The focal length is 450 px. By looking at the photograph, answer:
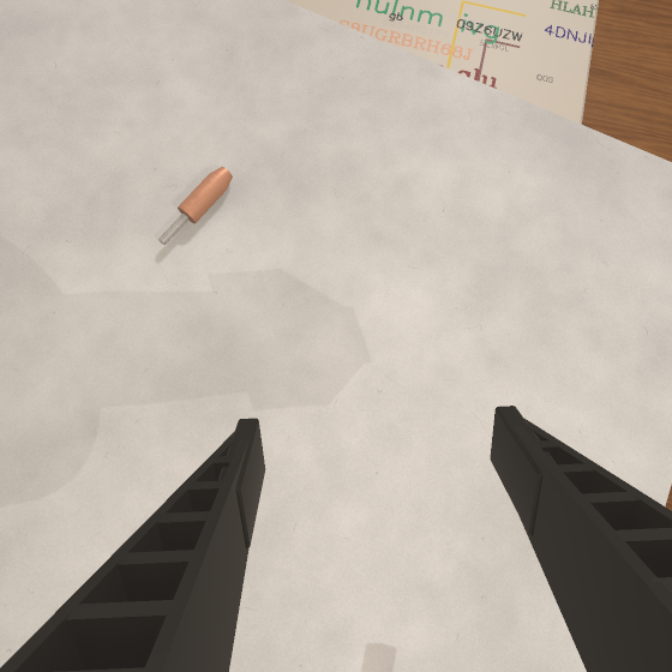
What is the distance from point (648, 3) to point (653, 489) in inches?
61.46

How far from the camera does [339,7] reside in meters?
0.256

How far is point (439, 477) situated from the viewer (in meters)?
0.198

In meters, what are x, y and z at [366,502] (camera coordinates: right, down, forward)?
(0.013, 0.073, 0.195)

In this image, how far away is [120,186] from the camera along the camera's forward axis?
0.226 metres

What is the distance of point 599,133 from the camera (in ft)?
0.790

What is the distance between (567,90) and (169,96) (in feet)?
0.714

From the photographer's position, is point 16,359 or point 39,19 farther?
point 39,19

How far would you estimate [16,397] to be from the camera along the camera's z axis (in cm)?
20.1

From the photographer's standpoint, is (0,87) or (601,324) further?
(0,87)

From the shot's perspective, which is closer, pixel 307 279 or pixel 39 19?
pixel 307 279

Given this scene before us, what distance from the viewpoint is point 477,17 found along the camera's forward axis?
0.257 metres

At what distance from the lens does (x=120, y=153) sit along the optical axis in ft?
0.755

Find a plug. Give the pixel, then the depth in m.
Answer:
(199, 201), 0.214 m

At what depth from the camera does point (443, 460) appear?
0.200m

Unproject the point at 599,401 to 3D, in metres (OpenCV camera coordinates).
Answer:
(0.123, 0.031, 0.208)

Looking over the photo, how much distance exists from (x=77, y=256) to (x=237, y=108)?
0.112m
